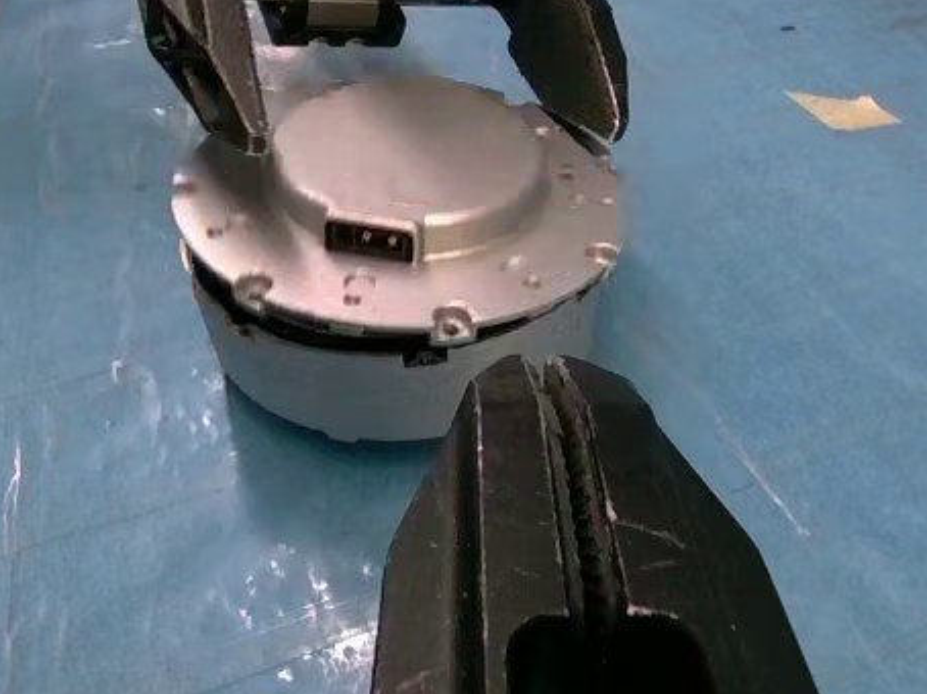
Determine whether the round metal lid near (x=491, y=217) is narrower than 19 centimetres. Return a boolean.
True
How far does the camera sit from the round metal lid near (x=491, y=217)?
Looks like 15.1 centimetres.
